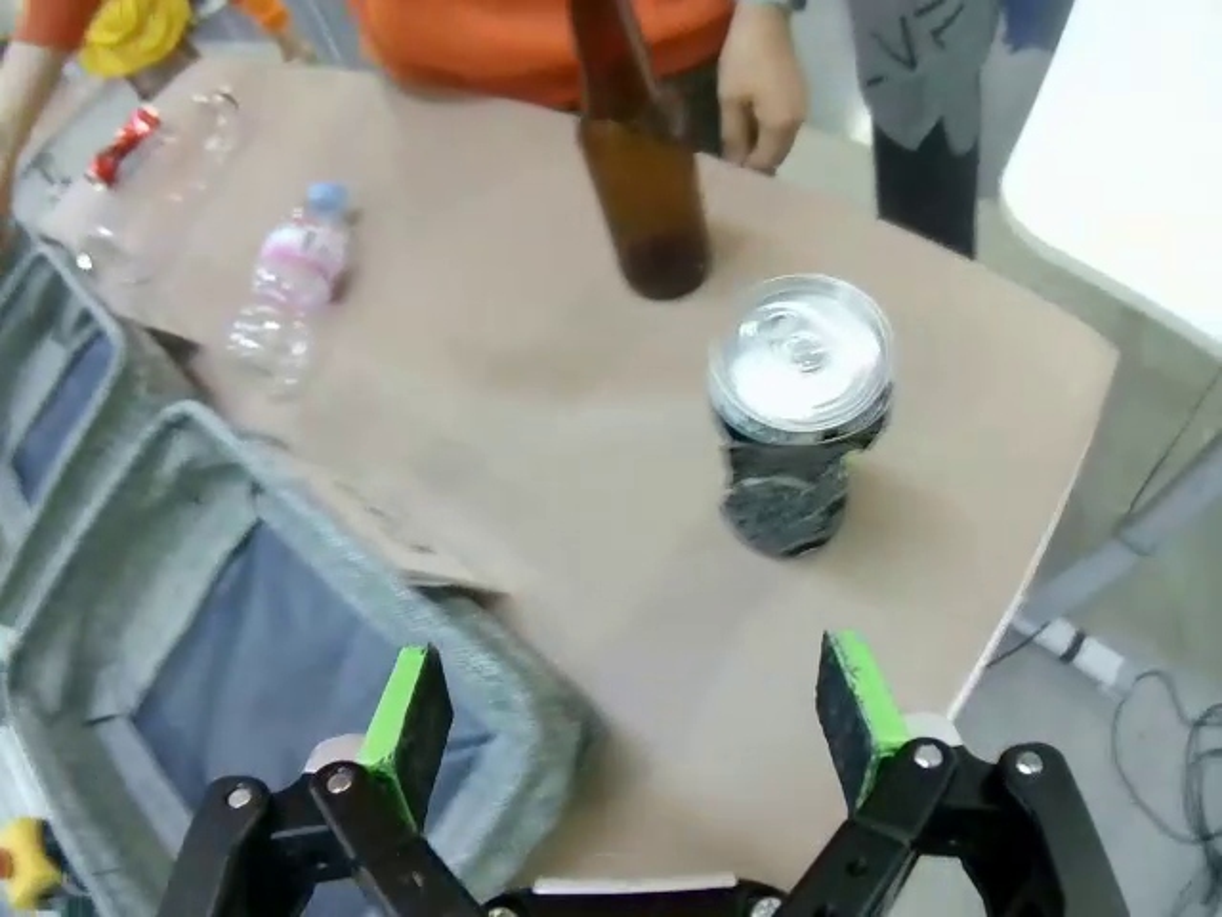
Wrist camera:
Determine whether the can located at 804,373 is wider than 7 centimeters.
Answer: No.
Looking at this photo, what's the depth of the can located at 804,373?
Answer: 19.8 centimeters.
